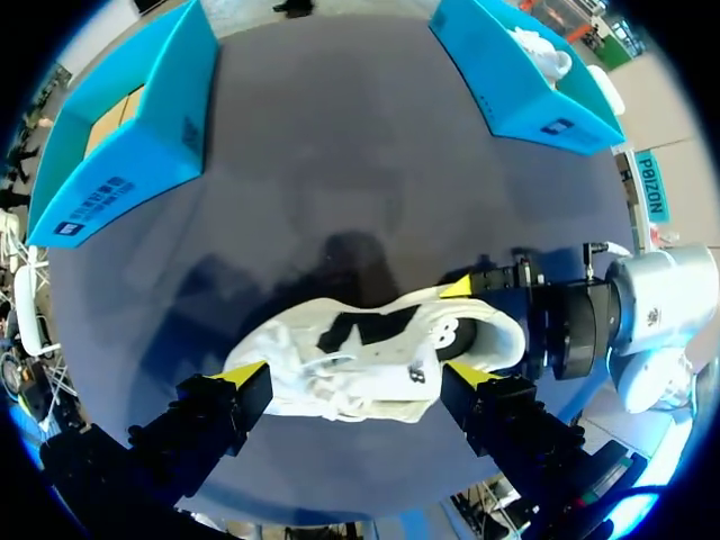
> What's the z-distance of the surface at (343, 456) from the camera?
26.6 cm
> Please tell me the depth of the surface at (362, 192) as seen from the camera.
25.6 cm
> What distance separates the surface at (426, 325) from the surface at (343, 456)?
24.4 cm
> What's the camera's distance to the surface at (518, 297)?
20.6 cm
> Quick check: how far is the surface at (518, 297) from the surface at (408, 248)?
13.4 cm
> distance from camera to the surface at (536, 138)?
26.9 cm
